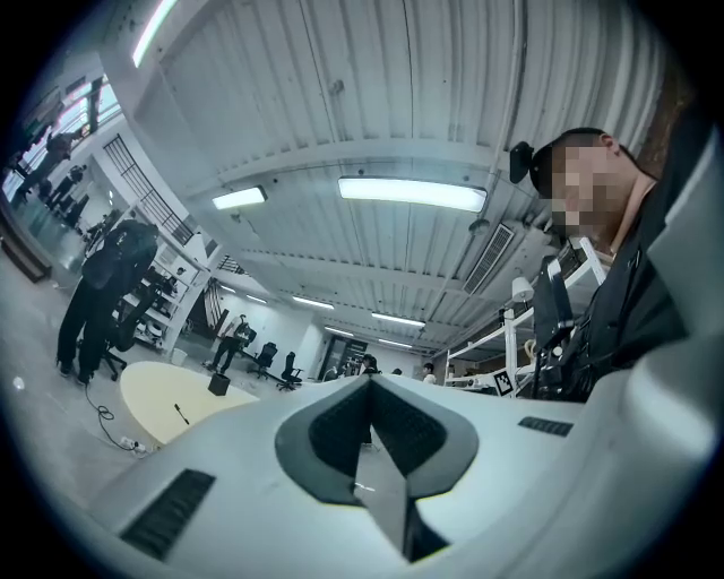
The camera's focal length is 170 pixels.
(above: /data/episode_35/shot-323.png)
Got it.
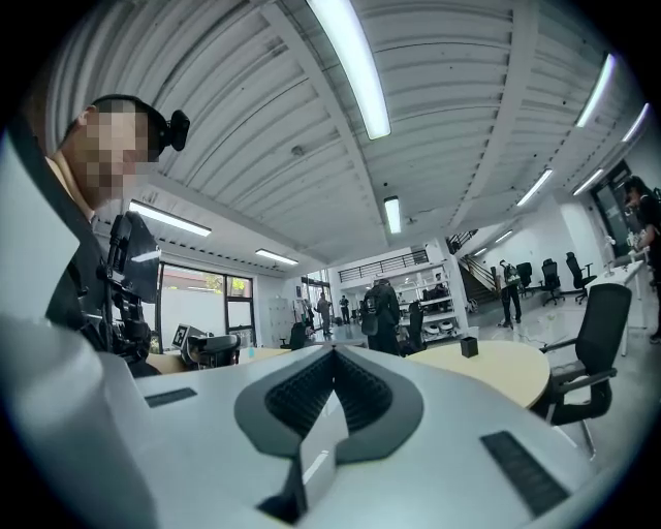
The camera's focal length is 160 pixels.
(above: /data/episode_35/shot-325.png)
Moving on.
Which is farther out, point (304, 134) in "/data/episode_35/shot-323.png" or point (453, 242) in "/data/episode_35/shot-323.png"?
point (453, 242) in "/data/episode_35/shot-323.png"
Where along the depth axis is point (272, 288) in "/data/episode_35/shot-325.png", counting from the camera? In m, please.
4.85
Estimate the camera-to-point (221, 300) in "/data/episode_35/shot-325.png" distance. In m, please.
3.57
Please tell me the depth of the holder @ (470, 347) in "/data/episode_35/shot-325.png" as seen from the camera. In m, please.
0.74
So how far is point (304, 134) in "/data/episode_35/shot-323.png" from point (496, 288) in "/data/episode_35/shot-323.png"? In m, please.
2.85
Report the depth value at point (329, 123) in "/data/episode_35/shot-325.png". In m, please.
1.17
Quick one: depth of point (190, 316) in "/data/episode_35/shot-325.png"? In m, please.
2.80
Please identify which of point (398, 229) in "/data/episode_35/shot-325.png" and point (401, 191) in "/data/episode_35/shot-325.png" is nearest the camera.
point (401, 191) in "/data/episode_35/shot-325.png"
